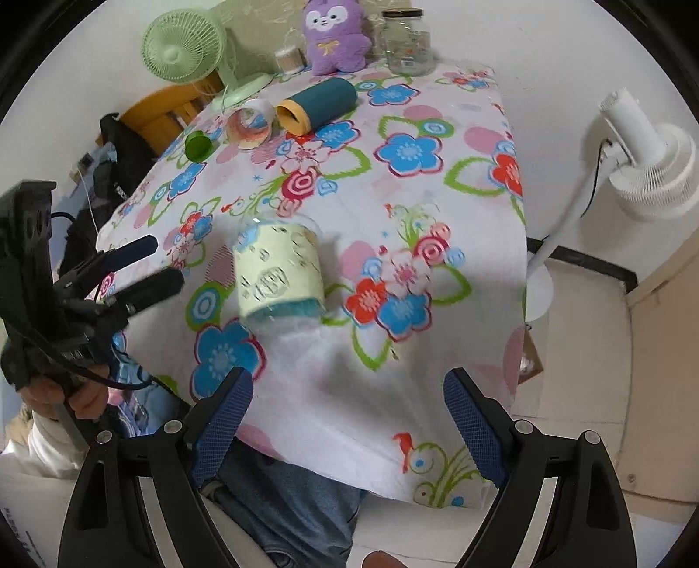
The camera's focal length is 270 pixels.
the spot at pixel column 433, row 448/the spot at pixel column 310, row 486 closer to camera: the spot at pixel column 433, row 448
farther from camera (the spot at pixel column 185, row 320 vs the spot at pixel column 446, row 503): the spot at pixel column 185, row 320
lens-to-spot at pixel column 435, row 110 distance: 29.8 centimetres
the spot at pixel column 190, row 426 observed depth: 6.8 centimetres
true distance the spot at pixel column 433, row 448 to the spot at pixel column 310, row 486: 22.7 centimetres
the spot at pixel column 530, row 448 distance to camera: 5.6 centimetres
